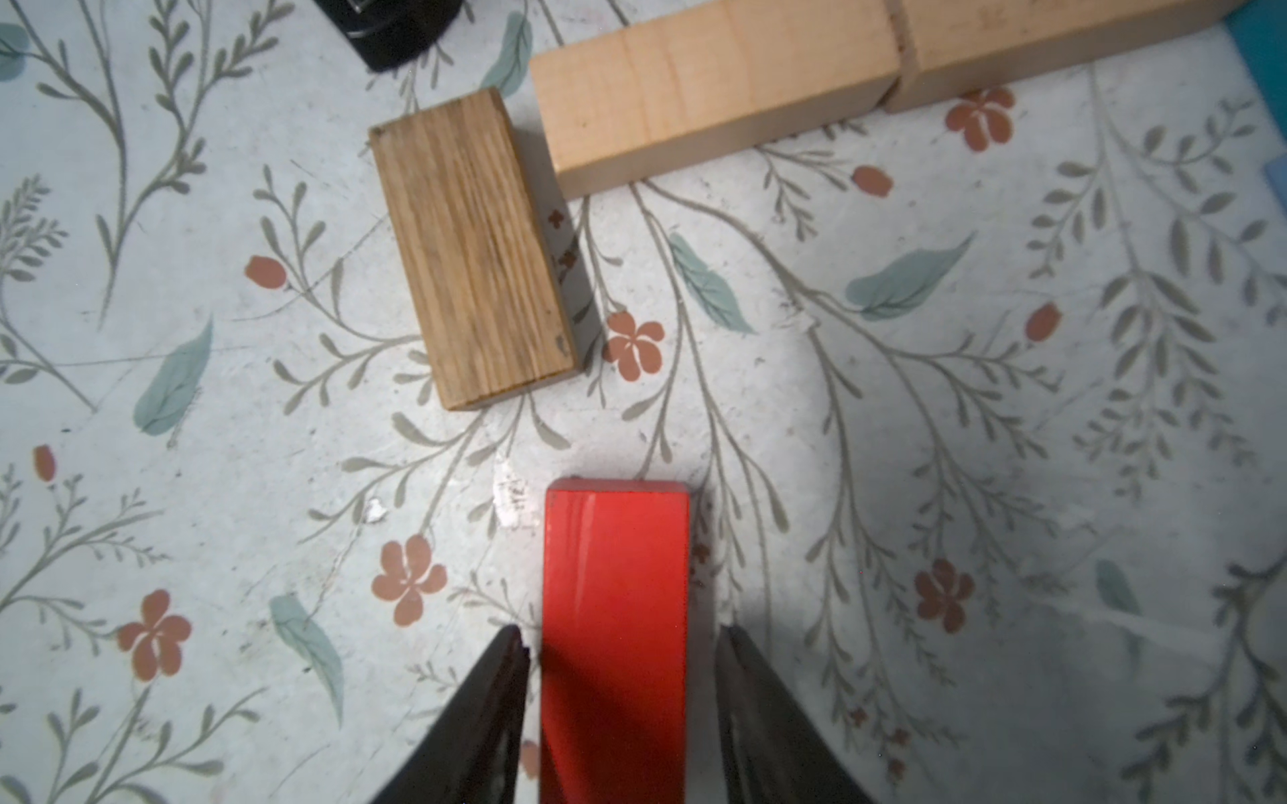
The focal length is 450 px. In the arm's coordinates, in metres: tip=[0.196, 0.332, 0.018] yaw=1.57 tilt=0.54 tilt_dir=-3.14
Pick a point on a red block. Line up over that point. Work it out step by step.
Red block: pixel (613, 591)
Going straight down, the gripper lands at: (626, 651)
Error right in the image: about -0.002 m
Error up in the image: about 0.014 m
Image right, in the arm's axes = (cos(yaw), sin(yaw)) = (cos(1.57), sin(1.57)) = (0.001, 1.000)
Image up, in the arm's axes = (-sin(yaw), cos(yaw)) = (-1.000, 0.001)
Move = error right * image right + error up * image up = -0.002 * (0.001, 1.000) + 0.014 * (-1.000, 0.001) = (-0.014, -0.002) m
Goal = tip + move = (0.196, 0.332) + (-0.014, -0.002) = (0.182, 0.330) m
Length of the move = sqrt((-0.014)^2 + (-0.002)^2) = 0.014 m
Lined up before the move (within 0.02 m)? 0.014 < 0.02, so yes
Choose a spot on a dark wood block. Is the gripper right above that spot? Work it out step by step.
Dark wood block: pixel (474, 250)
Going straight down, the gripper lands at: (626, 651)
Error right in the image: about -0.032 m
Error up in the image: about 0.079 m
Image right, in the arm's axes = (cos(yaw), sin(yaw)) = (cos(1.57), sin(1.57)) = (0.001, 1.000)
Image up, in the arm's axes = (-sin(yaw), cos(yaw)) = (-1.000, 0.001)
Move = error right * image right + error up * image up = -0.032 * (0.001, 1.000) + 0.079 * (-1.000, 0.001) = (-0.079, -0.032) m
Goal = tip + move = (0.196, 0.332) + (-0.079, -0.032) = (0.117, 0.300) m
Length of the move = sqrt((-0.079)^2 + (-0.032)^2) = 0.085 m
Lined up (within 0.02 m)? 0.085 >= 0.02, so no
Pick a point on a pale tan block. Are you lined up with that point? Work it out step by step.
Pale tan block: pixel (709, 90)
Going straight down, the gripper lands at: (626, 651)
Error right in the image: about 0.018 m
Error up in the image: about 0.111 m
Image right, in the arm's axes = (cos(yaw), sin(yaw)) = (cos(1.57), sin(1.57)) = (0.001, 1.000)
Image up, in the arm's axes = (-sin(yaw), cos(yaw)) = (-1.000, 0.001)
Move = error right * image right + error up * image up = 0.018 * (0.001, 1.000) + 0.111 * (-1.000, 0.001) = (-0.111, 0.018) m
Goal = tip + move = (0.196, 0.332) + (-0.111, 0.018) = (0.085, 0.350) m
Length of the move = sqrt((-0.111)^2 + 0.018^2) = 0.112 m
Lined up (within 0.02 m)? 0.112 >= 0.02, so no
